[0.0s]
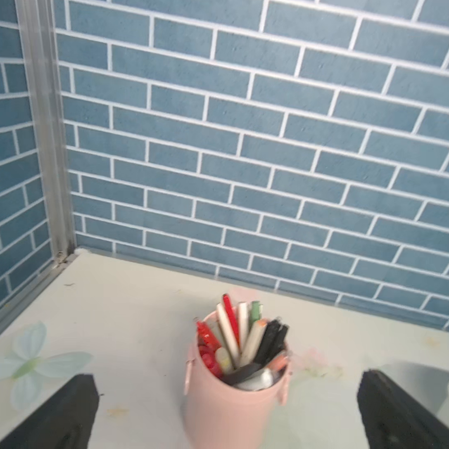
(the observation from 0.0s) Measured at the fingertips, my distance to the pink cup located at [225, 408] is 185 millimetres.
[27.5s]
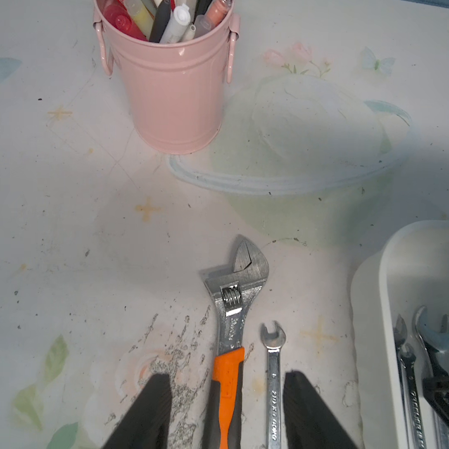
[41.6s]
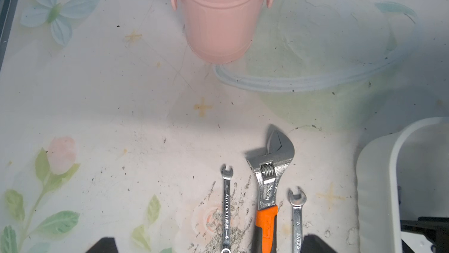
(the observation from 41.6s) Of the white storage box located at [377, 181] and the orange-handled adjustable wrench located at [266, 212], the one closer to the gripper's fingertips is the orange-handled adjustable wrench.
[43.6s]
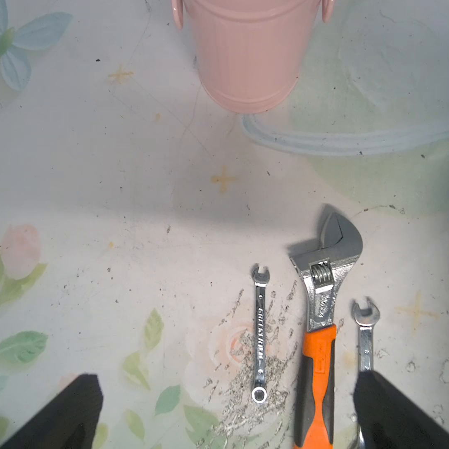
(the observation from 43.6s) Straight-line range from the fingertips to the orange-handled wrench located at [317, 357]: 143 millimetres.
